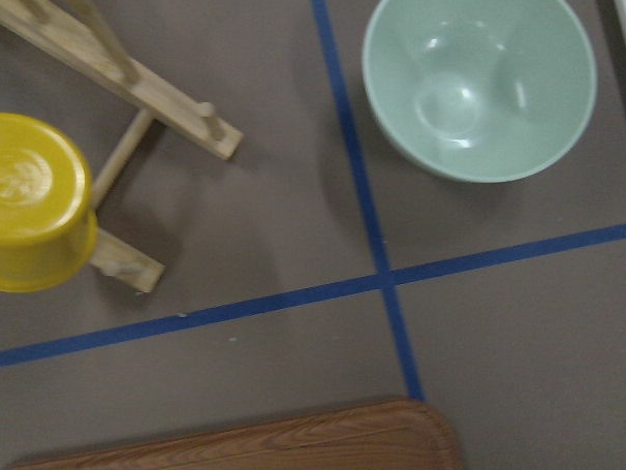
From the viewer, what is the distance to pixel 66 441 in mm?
304

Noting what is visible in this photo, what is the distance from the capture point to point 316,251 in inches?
12.57

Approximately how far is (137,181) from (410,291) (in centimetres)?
19.5

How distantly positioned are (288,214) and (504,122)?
151 mm

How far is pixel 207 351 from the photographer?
12.26 inches

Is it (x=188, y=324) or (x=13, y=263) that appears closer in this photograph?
(x=13, y=263)

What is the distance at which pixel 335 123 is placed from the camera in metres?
0.33

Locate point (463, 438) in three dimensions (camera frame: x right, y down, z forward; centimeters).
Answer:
(9.8, 13.3, 31.3)

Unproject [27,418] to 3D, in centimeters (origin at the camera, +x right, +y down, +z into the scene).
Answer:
(-18.3, 11.8, 30.4)

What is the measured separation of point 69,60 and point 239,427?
0.814 feet

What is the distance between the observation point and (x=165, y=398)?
0.31 metres

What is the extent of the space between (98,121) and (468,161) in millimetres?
243

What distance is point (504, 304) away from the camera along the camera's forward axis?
1.053ft

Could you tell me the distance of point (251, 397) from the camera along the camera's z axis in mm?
310

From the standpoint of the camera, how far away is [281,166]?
1.056 feet

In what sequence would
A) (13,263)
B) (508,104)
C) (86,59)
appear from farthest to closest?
(508,104), (86,59), (13,263)

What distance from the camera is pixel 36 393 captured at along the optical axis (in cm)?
30.5

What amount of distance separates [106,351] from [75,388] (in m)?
0.03

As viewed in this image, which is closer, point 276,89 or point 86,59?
point 86,59

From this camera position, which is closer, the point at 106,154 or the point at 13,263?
the point at 13,263

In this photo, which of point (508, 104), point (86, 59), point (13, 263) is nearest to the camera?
point (13, 263)

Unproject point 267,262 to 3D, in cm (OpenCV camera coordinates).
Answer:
(-3.0, 1.9, 31.7)

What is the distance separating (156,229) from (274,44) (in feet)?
0.49
